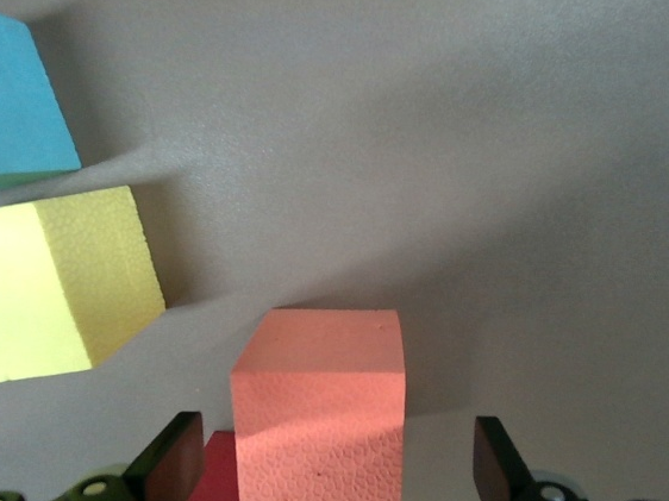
Printed on a clear overhead transparency and flipped over, which side of the orange block at pixel <320, 413> would the yellow block at pixel <61, 285> show up on, right or left?
[1] left
[2] right
2
If the camera were pointing due north, would the yellow block at pixel <61, 285> be west or east of the orange block at pixel <320, 413>?
[1] west
[2] east
1
